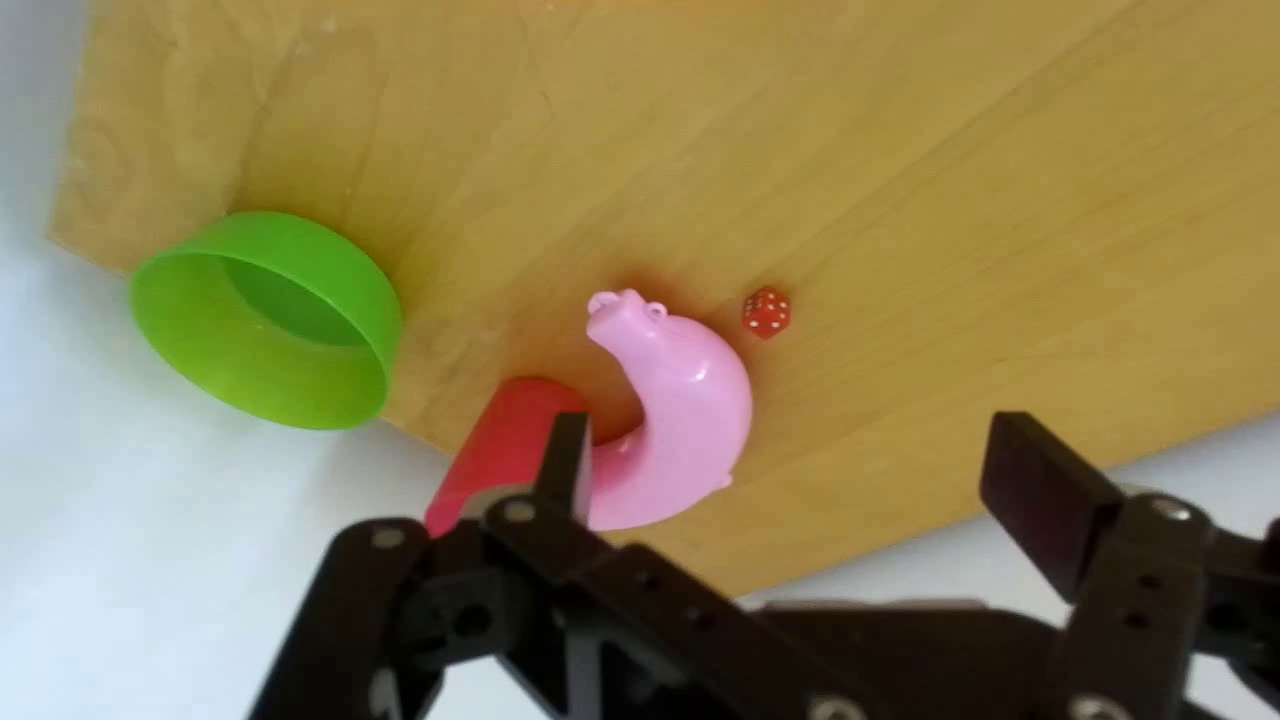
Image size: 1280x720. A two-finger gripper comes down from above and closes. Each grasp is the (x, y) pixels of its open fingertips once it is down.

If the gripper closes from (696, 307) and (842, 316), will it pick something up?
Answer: No

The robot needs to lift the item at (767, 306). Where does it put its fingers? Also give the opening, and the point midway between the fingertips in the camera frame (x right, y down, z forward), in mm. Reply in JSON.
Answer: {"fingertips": [[721, 267], [811, 352]], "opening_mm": 67, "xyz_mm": [57, -23, 338]}

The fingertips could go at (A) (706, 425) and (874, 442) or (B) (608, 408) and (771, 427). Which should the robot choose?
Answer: B

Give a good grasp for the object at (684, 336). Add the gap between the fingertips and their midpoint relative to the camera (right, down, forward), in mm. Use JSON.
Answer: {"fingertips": [[626, 394], [771, 413]], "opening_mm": 76, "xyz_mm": [28, 22, 383]}

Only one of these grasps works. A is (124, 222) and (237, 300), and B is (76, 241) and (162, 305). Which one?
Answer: A

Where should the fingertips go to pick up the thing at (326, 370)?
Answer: [[150, 195], [235, 268]]

